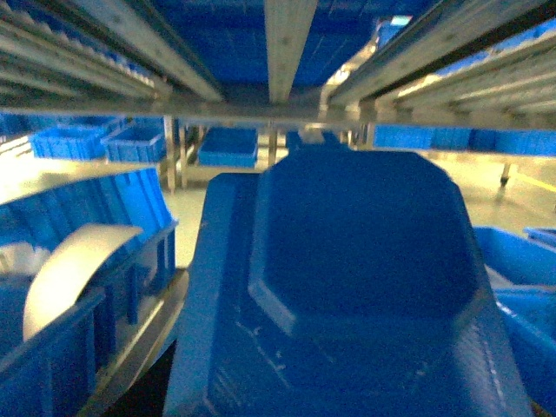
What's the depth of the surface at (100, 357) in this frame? The camera sees the surface at (100, 357) at a depth of 54.4 cm.
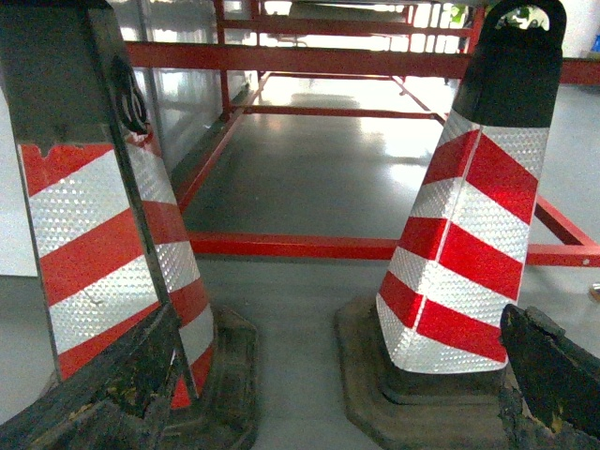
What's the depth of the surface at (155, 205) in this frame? The camera sees the surface at (155, 205) at a depth of 46.8 cm.
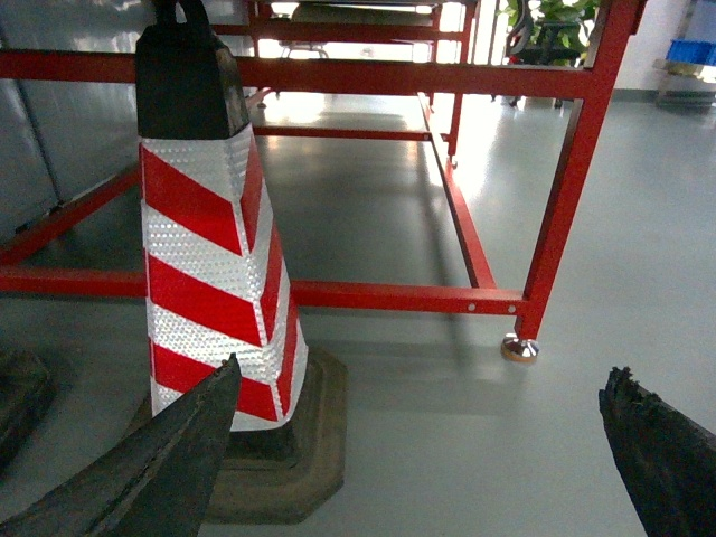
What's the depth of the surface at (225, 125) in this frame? The camera sees the surface at (225, 125) at a depth of 48.2 cm.
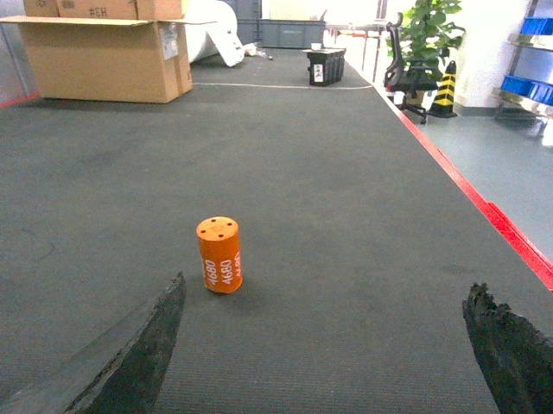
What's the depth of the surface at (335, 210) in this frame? The camera sees the surface at (335, 210) at a depth of 58.2 cm.
